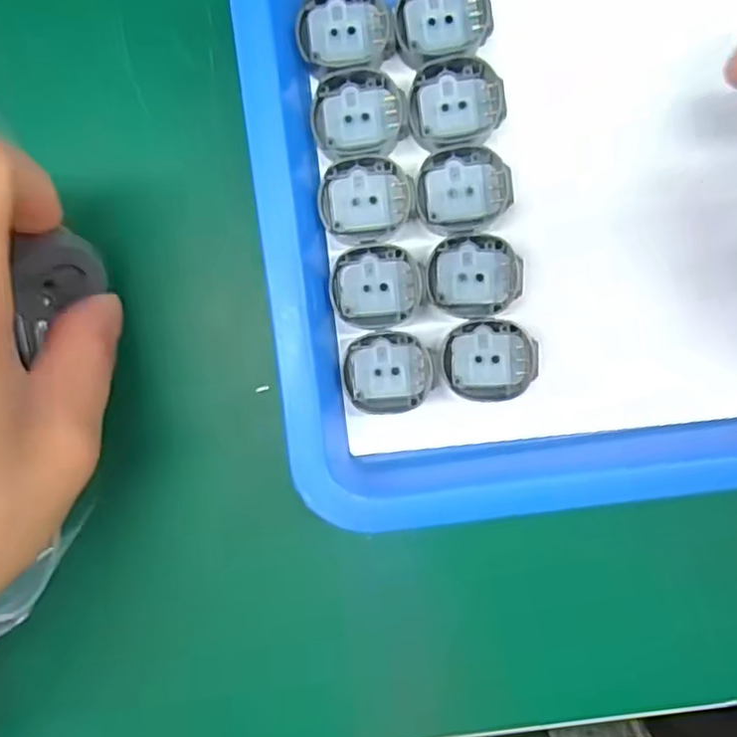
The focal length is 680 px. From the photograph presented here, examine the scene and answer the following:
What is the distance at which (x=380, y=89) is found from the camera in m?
0.21

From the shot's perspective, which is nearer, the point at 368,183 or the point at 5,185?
the point at 5,185

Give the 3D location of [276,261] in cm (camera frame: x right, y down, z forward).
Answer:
(-2.6, -3.1, 19.4)

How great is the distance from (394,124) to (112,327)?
0.10 meters

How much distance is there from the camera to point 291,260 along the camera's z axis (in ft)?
0.64

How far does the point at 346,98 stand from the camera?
0.678ft

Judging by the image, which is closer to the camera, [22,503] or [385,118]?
[22,503]

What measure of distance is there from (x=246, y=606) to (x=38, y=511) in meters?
0.14

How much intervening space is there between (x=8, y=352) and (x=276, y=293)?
71 millimetres

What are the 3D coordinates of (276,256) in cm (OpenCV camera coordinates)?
(-2.6, -3.2, 19.4)

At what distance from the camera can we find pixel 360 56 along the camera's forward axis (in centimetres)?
20.5

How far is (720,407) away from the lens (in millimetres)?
222

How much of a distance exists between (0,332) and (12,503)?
0.127 feet

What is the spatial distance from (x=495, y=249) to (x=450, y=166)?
29mm

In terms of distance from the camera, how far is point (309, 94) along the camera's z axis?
0.21 m

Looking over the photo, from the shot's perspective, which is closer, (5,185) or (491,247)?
(5,185)

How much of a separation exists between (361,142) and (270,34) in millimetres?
39

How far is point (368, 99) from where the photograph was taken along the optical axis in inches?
8.14

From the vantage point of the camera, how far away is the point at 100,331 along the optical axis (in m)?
0.20

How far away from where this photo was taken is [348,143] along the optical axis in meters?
0.21

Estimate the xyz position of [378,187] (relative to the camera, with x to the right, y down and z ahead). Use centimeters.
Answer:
(0.3, -5.5, 20.7)
